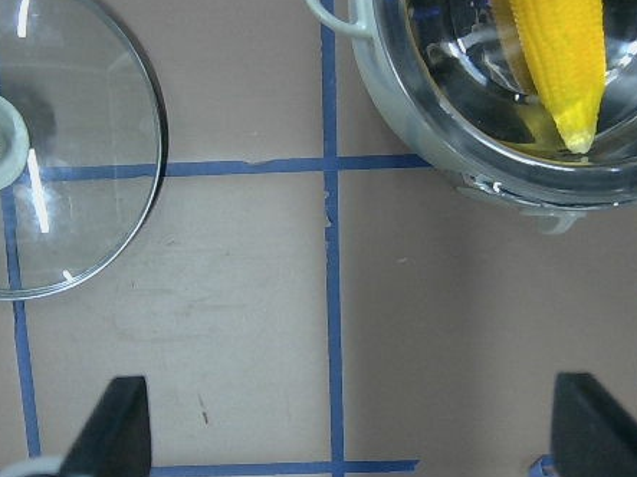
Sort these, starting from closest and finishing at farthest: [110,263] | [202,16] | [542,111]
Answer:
[542,111] < [202,16] < [110,263]

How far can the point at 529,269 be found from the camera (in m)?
0.501

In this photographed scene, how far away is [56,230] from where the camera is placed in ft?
1.617

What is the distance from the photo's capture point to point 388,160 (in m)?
0.486

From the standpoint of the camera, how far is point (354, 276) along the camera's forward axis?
1.645 ft

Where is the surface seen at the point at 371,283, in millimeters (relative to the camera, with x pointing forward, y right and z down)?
(502, 39, 34)

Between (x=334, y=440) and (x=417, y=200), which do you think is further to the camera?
(x=334, y=440)

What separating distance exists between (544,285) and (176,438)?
305mm

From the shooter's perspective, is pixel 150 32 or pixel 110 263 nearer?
pixel 150 32

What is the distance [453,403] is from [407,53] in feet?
0.945

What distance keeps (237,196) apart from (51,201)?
13.8cm

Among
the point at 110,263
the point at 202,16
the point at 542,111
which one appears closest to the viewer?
the point at 542,111

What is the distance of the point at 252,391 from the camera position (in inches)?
20.37

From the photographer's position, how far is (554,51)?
1.278ft

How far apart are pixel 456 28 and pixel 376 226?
5.82 inches

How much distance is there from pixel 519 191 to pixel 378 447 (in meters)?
0.257

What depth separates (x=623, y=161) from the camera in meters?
0.360

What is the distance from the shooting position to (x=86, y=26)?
0.467m

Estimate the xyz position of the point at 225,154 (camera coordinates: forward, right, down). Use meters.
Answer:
(0.484, -0.068, -0.061)

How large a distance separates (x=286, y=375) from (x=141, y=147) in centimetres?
20.3

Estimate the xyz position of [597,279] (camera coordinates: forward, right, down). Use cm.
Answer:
(50.3, 20.6, 3.0)

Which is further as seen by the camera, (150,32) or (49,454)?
(49,454)

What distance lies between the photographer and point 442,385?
1.698 feet
